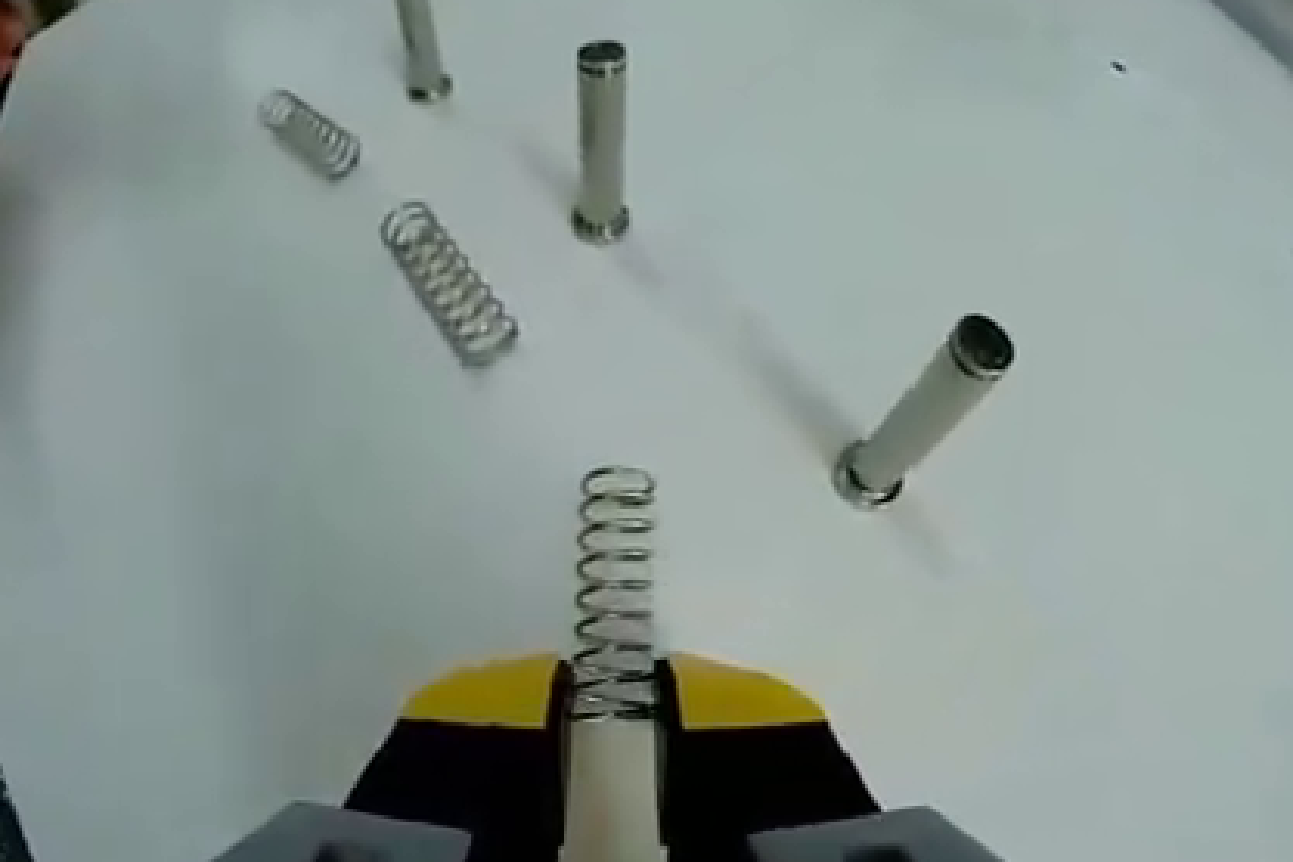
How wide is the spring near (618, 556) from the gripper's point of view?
0.016 m
